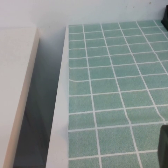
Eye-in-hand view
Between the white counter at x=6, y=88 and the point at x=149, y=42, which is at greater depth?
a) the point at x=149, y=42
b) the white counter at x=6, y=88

a

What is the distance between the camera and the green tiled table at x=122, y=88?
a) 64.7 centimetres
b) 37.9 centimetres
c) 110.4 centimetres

b

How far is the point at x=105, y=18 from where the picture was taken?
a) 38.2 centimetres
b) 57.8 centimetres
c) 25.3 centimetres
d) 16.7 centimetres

b

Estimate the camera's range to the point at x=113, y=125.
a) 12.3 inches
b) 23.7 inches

a

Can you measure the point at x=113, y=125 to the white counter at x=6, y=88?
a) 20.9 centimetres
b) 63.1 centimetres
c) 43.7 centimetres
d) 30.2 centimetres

a

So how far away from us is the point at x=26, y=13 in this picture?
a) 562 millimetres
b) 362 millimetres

a

